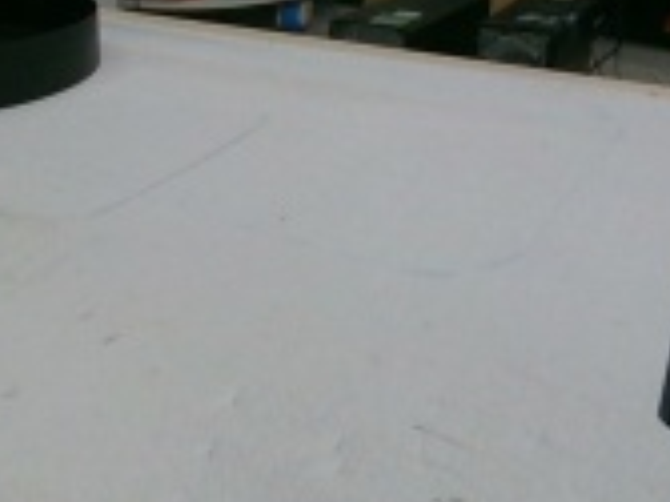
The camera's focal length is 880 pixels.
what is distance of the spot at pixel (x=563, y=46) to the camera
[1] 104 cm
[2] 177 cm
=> 2
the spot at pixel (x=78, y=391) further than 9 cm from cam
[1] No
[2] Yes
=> 2
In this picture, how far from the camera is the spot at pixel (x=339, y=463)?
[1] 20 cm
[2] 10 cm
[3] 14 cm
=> 1
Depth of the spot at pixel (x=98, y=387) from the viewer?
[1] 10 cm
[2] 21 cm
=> 2
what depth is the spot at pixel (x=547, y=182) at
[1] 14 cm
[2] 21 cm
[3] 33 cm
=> 3
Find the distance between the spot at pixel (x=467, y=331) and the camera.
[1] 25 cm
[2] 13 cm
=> 1
